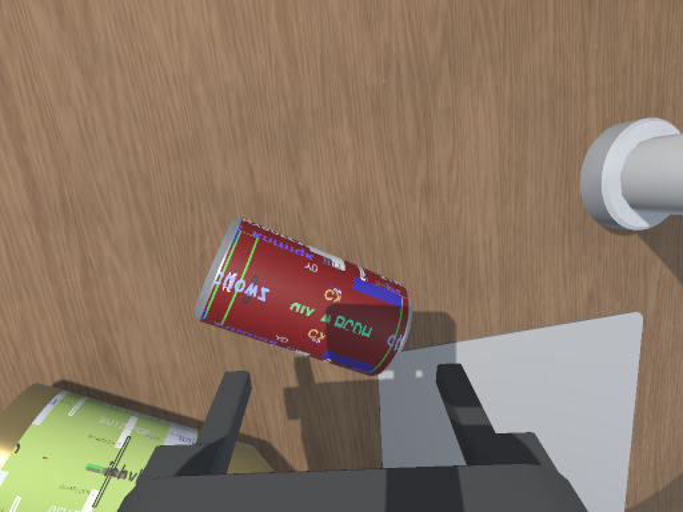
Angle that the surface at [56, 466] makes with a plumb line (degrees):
54
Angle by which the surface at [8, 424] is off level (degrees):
56
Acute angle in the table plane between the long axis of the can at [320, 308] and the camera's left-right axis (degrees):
24
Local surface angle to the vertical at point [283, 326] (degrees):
69
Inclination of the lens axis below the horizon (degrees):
74
